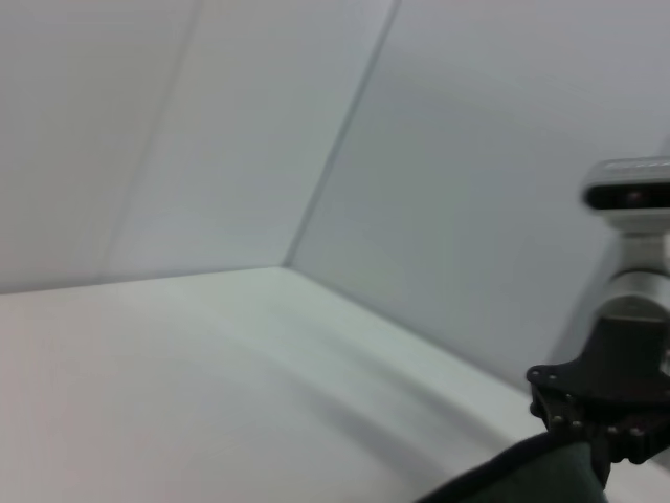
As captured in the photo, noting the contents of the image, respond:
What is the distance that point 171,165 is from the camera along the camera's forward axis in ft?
2.076

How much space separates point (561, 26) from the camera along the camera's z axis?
0.826 m

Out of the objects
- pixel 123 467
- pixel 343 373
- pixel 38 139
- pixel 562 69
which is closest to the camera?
pixel 123 467

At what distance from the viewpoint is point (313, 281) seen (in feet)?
3.149

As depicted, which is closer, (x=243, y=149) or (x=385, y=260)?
(x=243, y=149)

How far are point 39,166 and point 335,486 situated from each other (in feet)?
1.070

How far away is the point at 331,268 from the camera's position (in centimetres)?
94.7

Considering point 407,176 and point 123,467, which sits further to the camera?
point 407,176

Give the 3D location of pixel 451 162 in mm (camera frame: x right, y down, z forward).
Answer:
(171, -126, 883)

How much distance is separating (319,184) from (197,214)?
0.269 meters

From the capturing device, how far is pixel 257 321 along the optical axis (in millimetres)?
709

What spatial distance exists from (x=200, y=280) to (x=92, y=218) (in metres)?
0.208

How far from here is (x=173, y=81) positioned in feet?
1.899

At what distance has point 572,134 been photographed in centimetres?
83.4

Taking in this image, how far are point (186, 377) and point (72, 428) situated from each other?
0.129 m

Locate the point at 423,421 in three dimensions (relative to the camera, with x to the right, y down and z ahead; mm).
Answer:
(95, 167, 638)

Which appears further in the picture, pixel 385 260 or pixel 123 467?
pixel 385 260

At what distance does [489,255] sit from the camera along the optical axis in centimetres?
88.1

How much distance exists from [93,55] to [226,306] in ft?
1.030

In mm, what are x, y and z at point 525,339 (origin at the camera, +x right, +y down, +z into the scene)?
(269, 116, 875)

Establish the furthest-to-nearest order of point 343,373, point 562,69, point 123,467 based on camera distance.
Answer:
point 562,69
point 343,373
point 123,467

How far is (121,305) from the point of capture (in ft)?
1.954

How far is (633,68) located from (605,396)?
21.86 inches
